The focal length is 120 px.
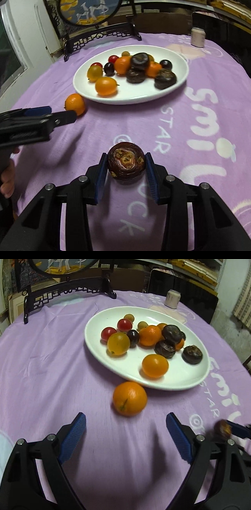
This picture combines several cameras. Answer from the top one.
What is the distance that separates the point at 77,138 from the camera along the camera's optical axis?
17.8 cm

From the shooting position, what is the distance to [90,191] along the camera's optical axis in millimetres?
68

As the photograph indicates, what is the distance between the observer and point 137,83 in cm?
22.7

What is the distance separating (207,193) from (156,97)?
14.4 centimetres

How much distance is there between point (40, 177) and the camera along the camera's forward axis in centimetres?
14.2

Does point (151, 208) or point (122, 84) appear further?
point (122, 84)

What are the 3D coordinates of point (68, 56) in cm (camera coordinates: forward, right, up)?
(49.2, -29.7, 36.1)

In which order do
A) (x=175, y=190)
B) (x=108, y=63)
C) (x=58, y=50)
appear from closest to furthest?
(x=175, y=190) → (x=108, y=63) → (x=58, y=50)

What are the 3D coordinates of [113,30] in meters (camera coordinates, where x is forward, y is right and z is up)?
(0.454, -0.064, 0.478)

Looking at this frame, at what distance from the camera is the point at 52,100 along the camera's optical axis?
9.93 inches

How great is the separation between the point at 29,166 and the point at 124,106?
0.211 metres

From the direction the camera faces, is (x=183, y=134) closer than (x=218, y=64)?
Yes

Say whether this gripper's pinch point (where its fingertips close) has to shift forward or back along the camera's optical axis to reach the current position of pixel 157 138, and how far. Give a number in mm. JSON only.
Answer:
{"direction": "forward", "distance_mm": 27}

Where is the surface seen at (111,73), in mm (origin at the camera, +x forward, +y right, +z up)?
(251, -32, 118)

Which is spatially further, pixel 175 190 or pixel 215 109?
pixel 215 109

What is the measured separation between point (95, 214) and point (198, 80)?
0.307 metres

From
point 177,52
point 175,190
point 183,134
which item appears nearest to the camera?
point 175,190

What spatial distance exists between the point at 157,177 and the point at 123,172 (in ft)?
0.112

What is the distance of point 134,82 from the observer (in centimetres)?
22.2

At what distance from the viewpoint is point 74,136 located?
0.595 ft

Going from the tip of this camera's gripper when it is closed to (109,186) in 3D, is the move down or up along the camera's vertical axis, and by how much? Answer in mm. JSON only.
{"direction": "down", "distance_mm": 36}

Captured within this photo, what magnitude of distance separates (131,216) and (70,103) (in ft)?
0.613

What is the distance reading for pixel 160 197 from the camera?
0.205ft

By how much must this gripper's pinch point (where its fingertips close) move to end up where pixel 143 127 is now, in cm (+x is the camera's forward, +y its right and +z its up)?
(4.2, 2.2, 3.4)

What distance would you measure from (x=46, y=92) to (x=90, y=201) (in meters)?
0.352

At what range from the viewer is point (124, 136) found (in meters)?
0.168

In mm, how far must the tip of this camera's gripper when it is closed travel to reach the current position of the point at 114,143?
42
